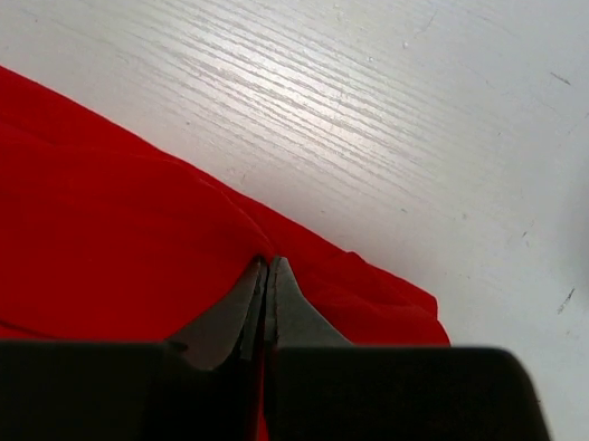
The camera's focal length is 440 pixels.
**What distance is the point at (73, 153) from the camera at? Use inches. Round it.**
8 in.

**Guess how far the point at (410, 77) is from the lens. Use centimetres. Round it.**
21 cm.

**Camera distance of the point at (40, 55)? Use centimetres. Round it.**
21 cm.

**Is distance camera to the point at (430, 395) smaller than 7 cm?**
Yes.

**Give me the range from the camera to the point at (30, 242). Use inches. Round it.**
8 in.

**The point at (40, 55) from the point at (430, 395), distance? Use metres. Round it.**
0.24 m.

